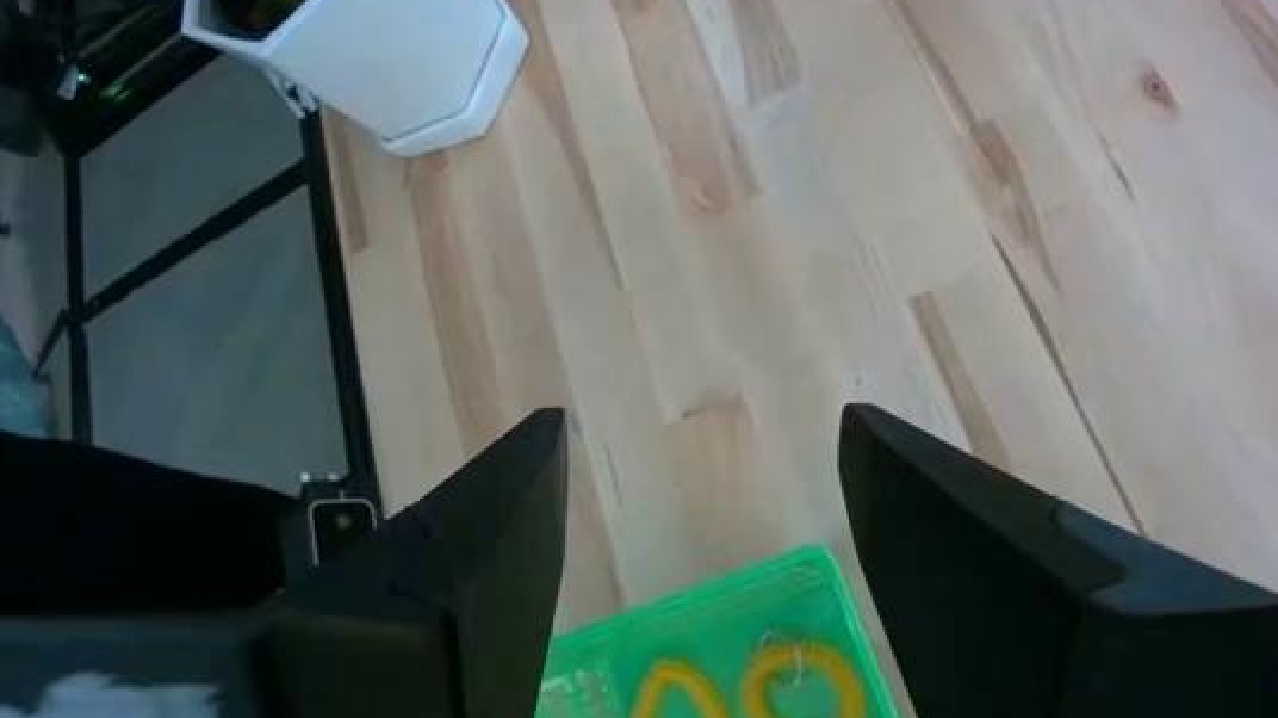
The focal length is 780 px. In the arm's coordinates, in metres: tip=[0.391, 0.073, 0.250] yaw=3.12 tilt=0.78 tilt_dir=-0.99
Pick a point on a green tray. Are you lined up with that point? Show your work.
Green tray: at (783, 597)
Going straight down, the gripper lands at: (964, 500)
Gap right in the picture ≈ -0.077 m
Gap up in the picture ≈ -0.042 m
Picture right, in the arm's axes = (cos(yaw), sin(yaw)) = (cos(3.12), sin(3.12)) = (-1.000, 0.022)
Picture up, in the arm's axes = (-sin(yaw), cos(yaw)) = (-0.022, -1.000)
Move = gap right · picture right + gap up · picture up = -0.077 · (-1.000, 0.022) + (-0.042) · (-0.022, -1.000) = (0.078, 0.040) m
Goal = tip + move = (0.391, 0.073) + (0.078, 0.040) = (0.469, 0.113) m
Length of the move = √(0.078² + 0.040²) = 0.088 m
Lined up (within 0.02 m)? 0.088 ≥ 0.02, so no
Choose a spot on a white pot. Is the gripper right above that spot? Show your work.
White pot: at (401, 44)
Going straight down, the gripper lands at: (964, 500)
Gap right in the picture ≈ -0.245 m
Gap up in the picture ≈ 0.235 m
Picture right, in the arm's axes = (cos(yaw), sin(yaw)) = (cos(3.12), sin(3.12)) = (-1.000, 0.022)
Picture up, in the arm's axes = (-sin(yaw), cos(yaw)) = (-0.022, -1.000)
Move = gap right · picture right + gap up · picture up = -0.245 · (-1.000, 0.022) + 0.235 · (-0.022, -1.000) = (0.240, -0.240) m
Goal = tip + move = (0.391, 0.073) + (0.240, -0.240) = (0.631, -0.167) m
Length of the move = √(0.240² + (-0.240)²) = 0.339 m
Lined up (within 0.02 m)? 0.339 ≥ 0.02, so no
